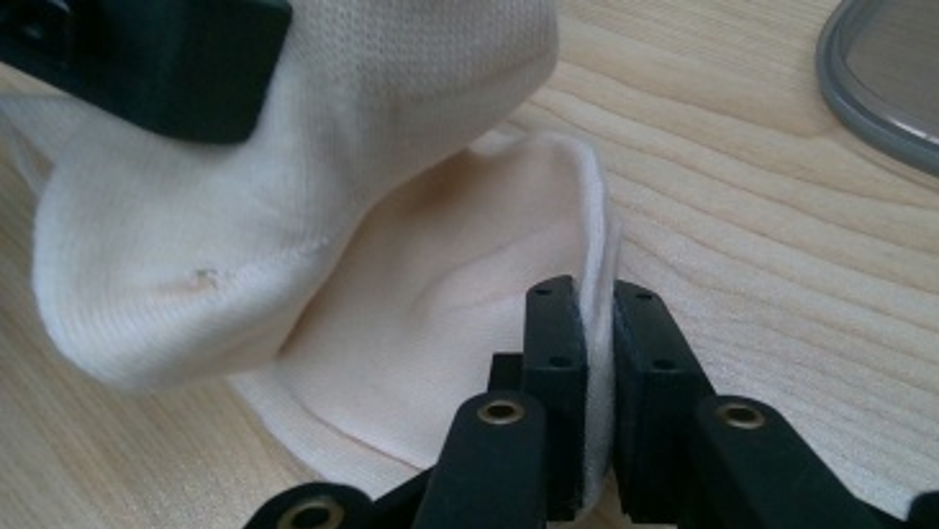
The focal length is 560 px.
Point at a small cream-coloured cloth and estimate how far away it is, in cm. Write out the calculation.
Pixel: (311, 260)
Edges: (37, 247), (614, 247)
Apparent span = 614 − 37 = 577 px
Real span ≈ 9.0 cm
Depth = focal length × real span / apparent span = 560 × 9.0 / 577 = 8.7 cm
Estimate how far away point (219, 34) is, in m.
0.068
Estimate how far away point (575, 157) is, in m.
0.115
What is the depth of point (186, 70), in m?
0.069
